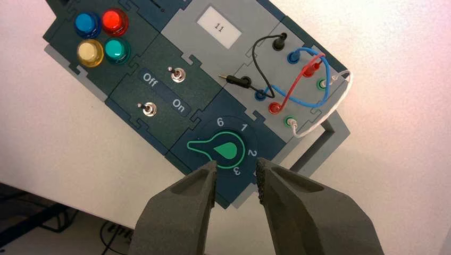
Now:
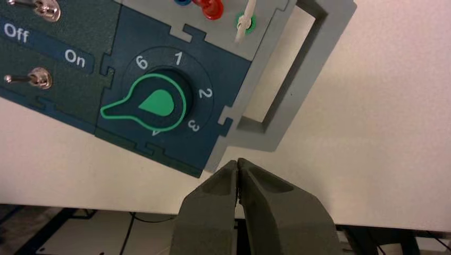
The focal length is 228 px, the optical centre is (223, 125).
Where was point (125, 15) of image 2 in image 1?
[222, 93]
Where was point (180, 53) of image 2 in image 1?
[245, 125]
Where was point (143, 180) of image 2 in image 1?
hidden
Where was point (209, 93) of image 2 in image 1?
[255, 153]
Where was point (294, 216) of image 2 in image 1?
on the gripper
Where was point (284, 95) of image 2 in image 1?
[297, 169]
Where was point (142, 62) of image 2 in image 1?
[221, 122]
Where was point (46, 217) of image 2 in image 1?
[17, 218]
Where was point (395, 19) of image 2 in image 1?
[368, 143]
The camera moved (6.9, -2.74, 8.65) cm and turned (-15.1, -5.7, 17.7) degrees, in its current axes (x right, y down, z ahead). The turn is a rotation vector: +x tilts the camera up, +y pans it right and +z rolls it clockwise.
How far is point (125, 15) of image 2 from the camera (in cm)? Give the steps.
In image 1: (222, 93)
Lens distortion: small
Without the rotation = (222, 93) rotated by (15.1, 5.7, -17.7) degrees = (225, 27)
Shift in x = 225 − 125 = 100 px
Pixels from centre = 225 − 223 = 2 px
Depth = (focal length × move right − pixels from centre × move ahead) / shift = (228 × 6.9 − 2 × 8.65) / 100 = (1573.2 − 17.3) / 100 = 1555.9 / 100 = 15.6 cm
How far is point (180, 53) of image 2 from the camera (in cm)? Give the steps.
In image 1: (245, 125)
Lens distortion: small
Without the rotation = (245, 125) rotated by (15.1, 5.7, -17.7) degrees = (259, 53)
Shift in x = 259 − 180 = 79 px
Pixels from centre = 259 − 223 = 36 px
Depth = (focal length × move right − pixels from centre × move ahead) / shift = (228 × 6.9 − 36 × 8.65) / 79 = (1573.2 − 311.4) / 79 = 1261.8 / 79 = 16.0 cm
